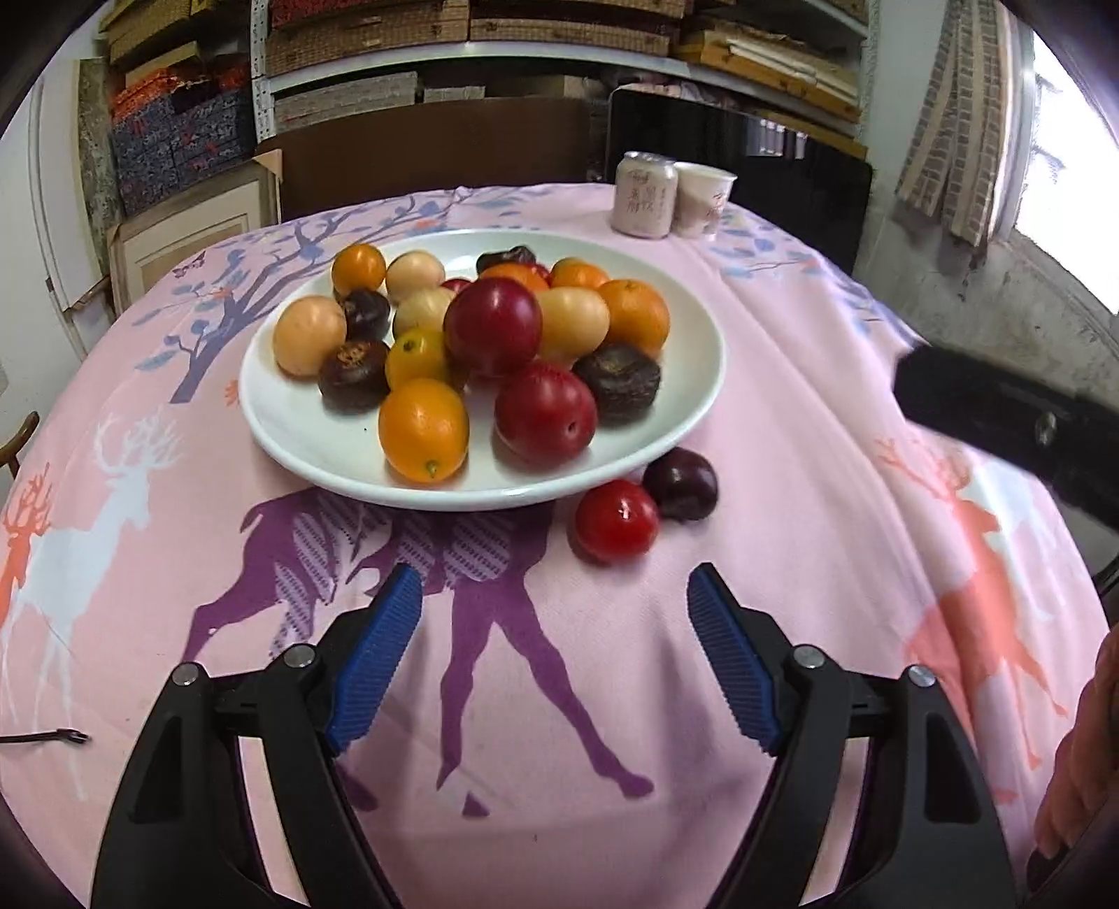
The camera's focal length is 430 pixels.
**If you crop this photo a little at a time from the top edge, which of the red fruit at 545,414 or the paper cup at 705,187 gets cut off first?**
The paper cup.

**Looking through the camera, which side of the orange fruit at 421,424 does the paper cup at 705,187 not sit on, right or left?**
Left.

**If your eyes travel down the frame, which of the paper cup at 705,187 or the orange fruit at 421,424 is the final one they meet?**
The orange fruit.

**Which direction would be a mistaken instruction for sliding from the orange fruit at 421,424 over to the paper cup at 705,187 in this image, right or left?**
Left.

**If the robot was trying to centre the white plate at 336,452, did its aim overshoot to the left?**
No.

